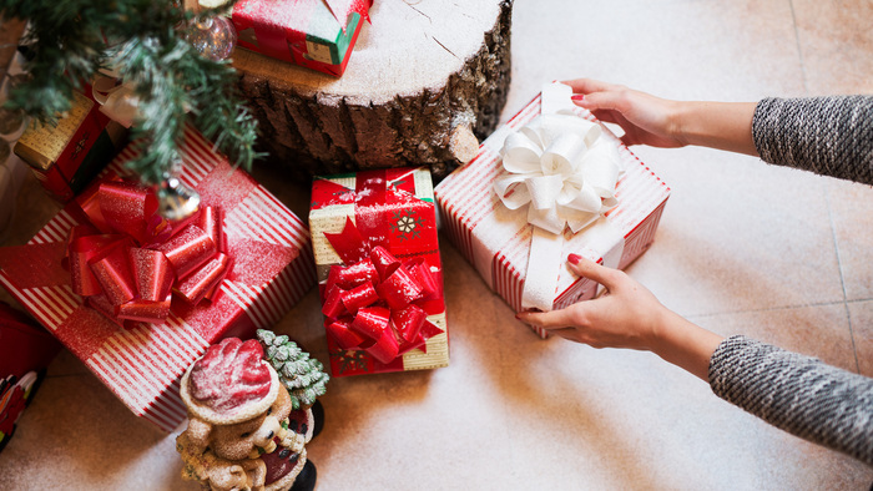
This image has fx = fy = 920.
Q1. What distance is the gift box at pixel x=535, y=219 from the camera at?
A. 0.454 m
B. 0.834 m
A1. B

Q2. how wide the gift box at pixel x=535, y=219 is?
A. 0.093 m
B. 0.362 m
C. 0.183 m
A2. C

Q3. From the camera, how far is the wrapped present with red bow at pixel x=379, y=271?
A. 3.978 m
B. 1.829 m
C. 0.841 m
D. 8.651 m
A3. C

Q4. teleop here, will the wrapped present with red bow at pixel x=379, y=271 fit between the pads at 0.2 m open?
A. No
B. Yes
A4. B

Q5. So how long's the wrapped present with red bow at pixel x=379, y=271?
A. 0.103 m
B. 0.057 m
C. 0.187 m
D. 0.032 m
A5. C

